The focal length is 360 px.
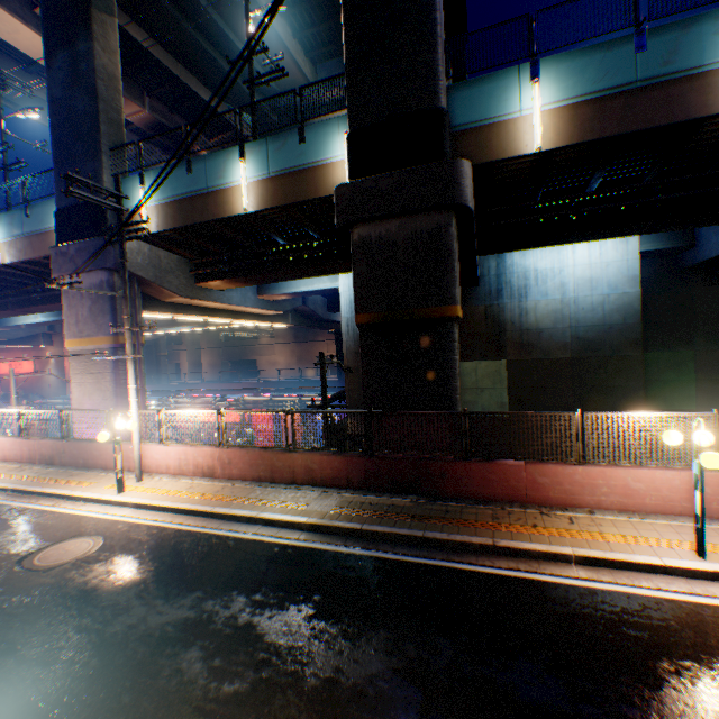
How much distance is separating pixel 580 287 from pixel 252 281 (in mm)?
16587

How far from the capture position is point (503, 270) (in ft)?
61.9

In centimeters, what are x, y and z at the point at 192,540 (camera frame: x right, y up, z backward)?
(-382, -416, -823)

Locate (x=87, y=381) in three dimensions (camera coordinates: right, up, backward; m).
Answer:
(-11.99, -0.96, -15.83)

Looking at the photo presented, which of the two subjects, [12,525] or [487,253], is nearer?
[12,525]

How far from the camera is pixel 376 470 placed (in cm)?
985

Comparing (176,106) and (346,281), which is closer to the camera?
(346,281)

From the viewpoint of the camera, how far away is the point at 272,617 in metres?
5.71

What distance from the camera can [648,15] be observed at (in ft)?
30.2

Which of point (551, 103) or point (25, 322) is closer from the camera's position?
point (551, 103)

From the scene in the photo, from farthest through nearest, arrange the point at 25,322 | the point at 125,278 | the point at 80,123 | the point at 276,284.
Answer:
the point at 25,322 → the point at 276,284 → the point at 80,123 → the point at 125,278

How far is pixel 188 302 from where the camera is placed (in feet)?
63.9

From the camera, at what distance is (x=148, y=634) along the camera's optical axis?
5496 mm

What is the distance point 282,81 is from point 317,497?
1189 inches

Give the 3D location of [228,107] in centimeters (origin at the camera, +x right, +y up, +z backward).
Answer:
(-1146, 2209, -3148)

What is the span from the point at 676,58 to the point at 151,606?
1690cm

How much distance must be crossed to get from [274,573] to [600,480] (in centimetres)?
730

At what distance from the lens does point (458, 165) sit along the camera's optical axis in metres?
10.3

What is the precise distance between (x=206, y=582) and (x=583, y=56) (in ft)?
51.3

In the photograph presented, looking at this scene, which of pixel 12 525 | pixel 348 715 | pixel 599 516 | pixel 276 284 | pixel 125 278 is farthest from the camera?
pixel 276 284

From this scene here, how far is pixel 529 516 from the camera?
8094 millimetres

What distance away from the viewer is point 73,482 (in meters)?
12.1

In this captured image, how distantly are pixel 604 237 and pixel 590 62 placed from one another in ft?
21.3
